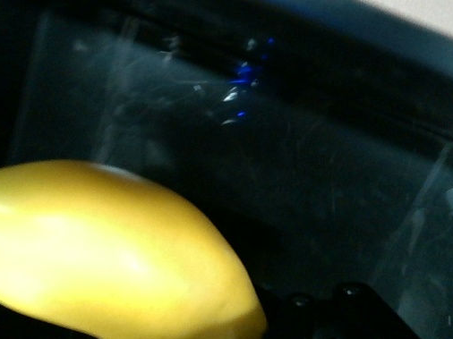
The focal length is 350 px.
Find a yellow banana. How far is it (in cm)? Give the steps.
Pixel: (84, 247)
Edge pixels: (75, 329), (132, 175)
Span in pixels = √((132 − 75)² + (329 − 175)²) = 164 px
Actual span ≈ 4.2 cm
Distance = focal length × actual span / span in pixels = 350 × 4.2 / 164 = 9.0 cm
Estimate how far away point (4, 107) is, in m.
0.138
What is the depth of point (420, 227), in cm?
14.5
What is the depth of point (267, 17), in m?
0.131
